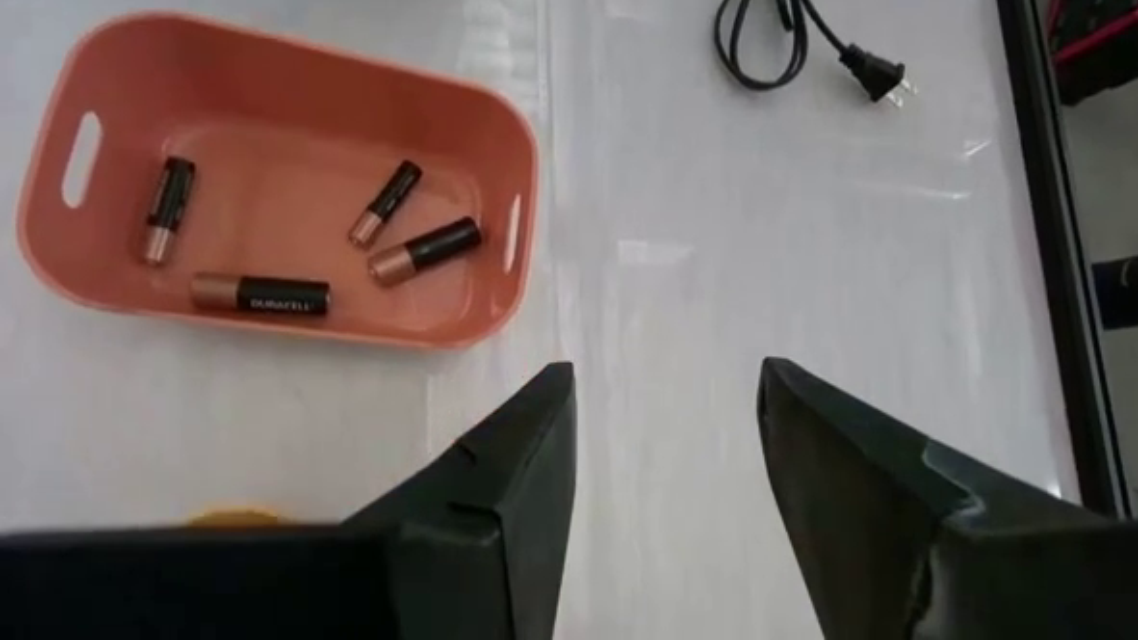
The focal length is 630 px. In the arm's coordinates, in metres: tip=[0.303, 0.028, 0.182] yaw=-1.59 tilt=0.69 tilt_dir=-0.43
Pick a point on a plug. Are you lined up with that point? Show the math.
Plug: at (879, 74)
Going straight down, the gripper lands at: (508, 439)
Gap right in the image: about 0.210 m
Gap up in the image: about 0.216 m
Image right, in the arm's axes = (cos(yaw), sin(yaw)) = (cos(-1.59), sin(-1.59)) = (-0.019, -1.000)
Image up, in the arm's axes = (-sin(yaw), cos(yaw)) = (1.000, -0.019)
Move = gap right * image right + gap up * image up = 0.210 * (-0.019, -1.000) + 0.216 * (1.000, -0.019) = (0.212, -0.214) m
New position = tip + move = (0.303, 0.028) + (0.212, -0.214) = (0.515, -0.186) m
Length of the move = sqrt(0.212^2 + (-0.214)^2) = 0.301 m
Lined up (within 0.02 m)? 0.301 >= 0.02, so no
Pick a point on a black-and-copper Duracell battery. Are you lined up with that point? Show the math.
Black-and-copper Duracell battery: at (438, 245)
Going straight down, the gripper lands at: (508, 439)
Gap right in the image: about -0.037 m
Gap up in the image: about 0.079 m
Image right, in the arm's axes = (cos(yaw), sin(yaw)) = (cos(-1.59), sin(-1.59)) = (-0.019, -1.000)
Image up, in the arm's axes = (-sin(yaw), cos(yaw)) = (1.000, -0.019)
Move = gap right * image right + gap up * image up = -0.037 * (-0.019, -1.000) + 0.079 * (1.000, -0.019) = (0.080, 0.035) m
New position = tip + move = (0.303, 0.028) + (0.080, 0.035) = (0.383, 0.063) m
Length of the move = sqrt(0.080^2 + 0.035^2) = 0.087 m
Lined up (within 0.02 m)? 0.087 >= 0.02, so no
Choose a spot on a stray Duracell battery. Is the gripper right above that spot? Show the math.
Stray Duracell battery: at (251, 293)
Going straight down, the gripper lands at: (508, 439)
Gap right in the image: about -0.104 m
Gap up in the image: about 0.052 m
Image right, in the arm's axes = (cos(yaw), sin(yaw)) = (cos(-1.59), sin(-1.59)) = (-0.019, -1.000)
Image up, in the arm's axes = (-sin(yaw), cos(yaw)) = (1.000, -0.019)
Move = gap right * image right + gap up * image up = -0.104 * (-0.019, -1.000) + 0.052 * (1.000, -0.019) = (0.054, 0.103) m
New position = tip + move = (0.303, 0.028) + (0.054, 0.103) = (0.357, 0.131) m
Length of the move = sqrt(0.054^2 + 0.103^2) = 0.116 m
Lined up (within 0.02 m)? 0.116 >= 0.02, so no
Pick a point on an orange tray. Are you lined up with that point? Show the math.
Orange tray: at (297, 118)
Going straight down, the gripper lands at: (508, 439)
Gap right in the image: about -0.096 m
Gap up in the image: about 0.127 m
Image right, in the arm's axes = (cos(yaw), sin(yaw)) = (cos(-1.59), sin(-1.59)) = (-0.019, -1.000)
Image up, in the arm's axes = (-sin(yaw), cos(yaw)) = (1.000, -0.019)
Move = gap right * image right + gap up * image up = -0.096 * (-0.019, -1.000) + 0.127 * (1.000, -0.019) = (0.129, 0.094) m
New position = tip + move = (0.303, 0.028) + (0.129, 0.094) = (0.432, 0.122) m
Length of the move = sqrt(0.129^2 + 0.094^2) = 0.160 m
Lined up (within 0.02 m)? 0.160 >= 0.02, so no
